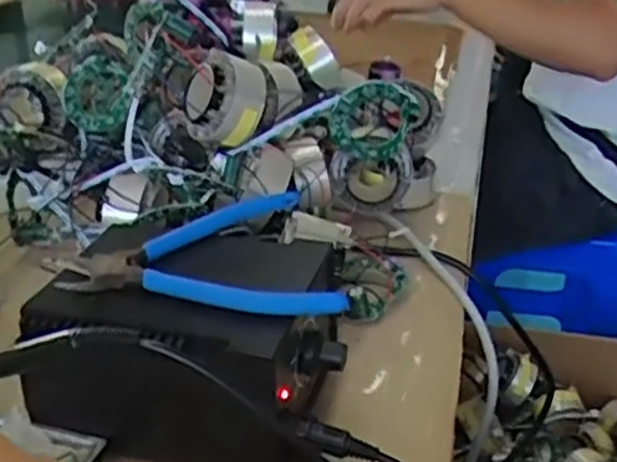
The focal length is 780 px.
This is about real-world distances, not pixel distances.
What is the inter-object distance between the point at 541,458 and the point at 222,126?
62.0 cm

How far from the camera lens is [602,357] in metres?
1.045

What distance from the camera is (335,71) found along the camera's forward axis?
0.743 m

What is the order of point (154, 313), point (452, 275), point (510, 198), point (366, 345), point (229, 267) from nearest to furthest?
point (154, 313) < point (229, 267) < point (366, 345) < point (452, 275) < point (510, 198)

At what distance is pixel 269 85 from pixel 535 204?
71.7 centimetres

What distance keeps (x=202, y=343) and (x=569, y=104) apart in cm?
85.0

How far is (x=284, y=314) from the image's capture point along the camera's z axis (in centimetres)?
37.9

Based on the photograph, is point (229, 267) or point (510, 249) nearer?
point (229, 267)

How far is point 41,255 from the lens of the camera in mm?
596

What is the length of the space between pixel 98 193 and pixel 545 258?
873 mm

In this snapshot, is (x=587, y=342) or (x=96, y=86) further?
(x=587, y=342)

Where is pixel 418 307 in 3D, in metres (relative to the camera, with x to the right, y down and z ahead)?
(0.078, 0.054, 0.546)

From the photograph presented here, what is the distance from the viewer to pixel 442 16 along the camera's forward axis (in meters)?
0.969

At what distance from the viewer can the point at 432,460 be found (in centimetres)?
43.2

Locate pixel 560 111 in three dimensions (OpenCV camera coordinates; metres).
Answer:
(0.368, -0.176, 1.119)

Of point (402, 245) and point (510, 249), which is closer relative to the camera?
point (402, 245)

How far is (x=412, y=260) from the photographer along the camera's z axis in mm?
602

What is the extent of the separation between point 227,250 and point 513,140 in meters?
0.849

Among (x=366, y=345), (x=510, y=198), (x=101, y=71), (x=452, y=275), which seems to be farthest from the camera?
(x=510, y=198)

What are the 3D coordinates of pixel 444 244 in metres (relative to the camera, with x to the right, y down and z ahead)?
(0.114, 0.011, 0.646)

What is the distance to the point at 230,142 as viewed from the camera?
22.67 inches

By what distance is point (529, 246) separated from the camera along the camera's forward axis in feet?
4.010

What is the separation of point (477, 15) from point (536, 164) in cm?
34.3
